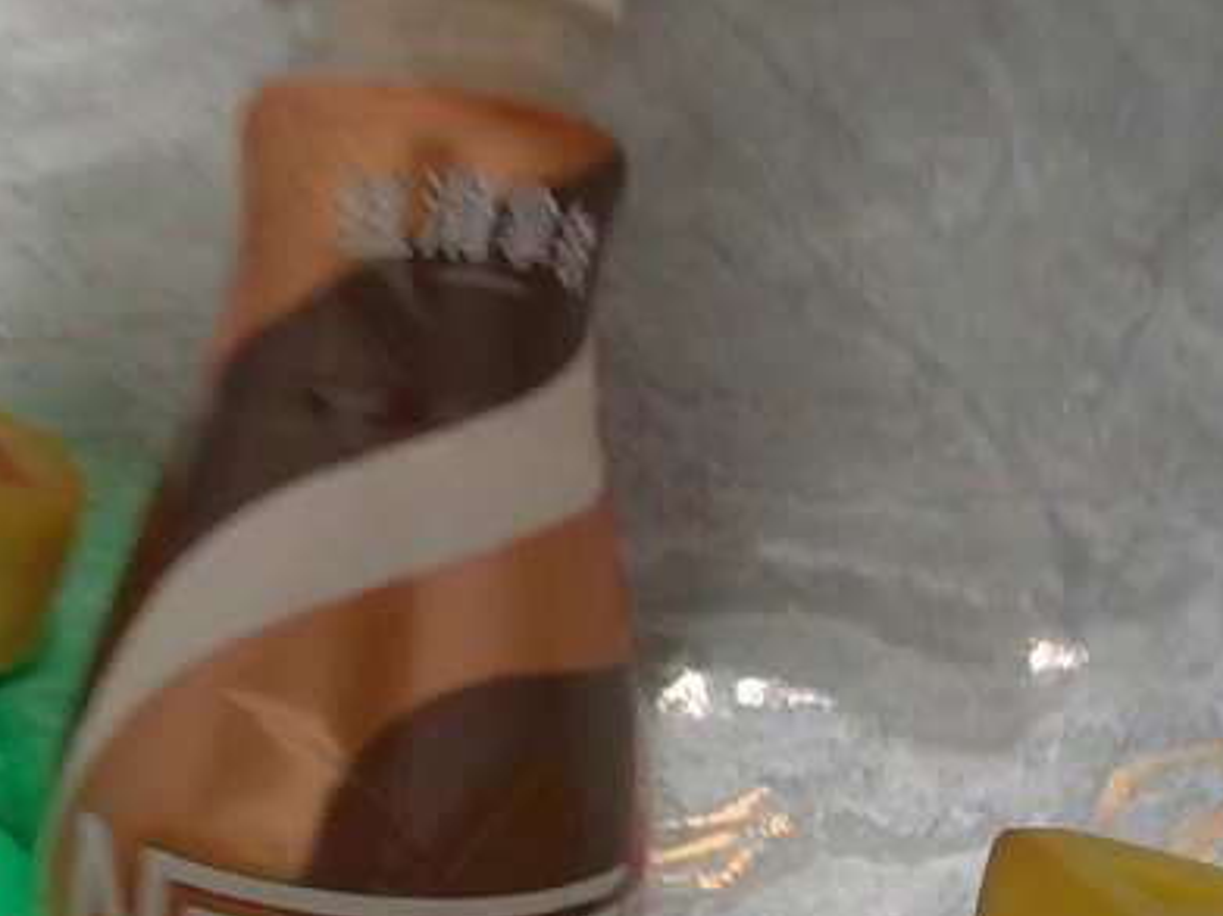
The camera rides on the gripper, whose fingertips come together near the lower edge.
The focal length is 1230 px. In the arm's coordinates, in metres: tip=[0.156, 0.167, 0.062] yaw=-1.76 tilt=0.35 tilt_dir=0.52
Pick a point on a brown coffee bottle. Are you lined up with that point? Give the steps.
Brown coffee bottle: at (405, 629)
Going straight down, the gripper lands at: (480, 901)
Gap right in the image ~ -0.006 m
Gap up in the image ~ 0.021 m
Image right, in the arm's axes = (cos(yaw), sin(yaw)) = (cos(-1.76), sin(-1.76)) = (-0.188, -0.982)
Image up, in the arm's axes = (-sin(yaw), cos(yaw)) = (0.982, -0.188)
Move = gap right * image right + gap up * image up = -0.006 * (-0.188, -0.982) + 0.021 * (0.982, -0.188) = (0.022, 0.002) m
Target = tip + move = (0.156, 0.167) + (0.022, 0.002) = (0.178, 0.169) m
Length of the move = sqrt(0.022**2 + 0.002**2) = 0.022 m
Lined up (within 0.02 m)? 0.022 >= 0.02, so no
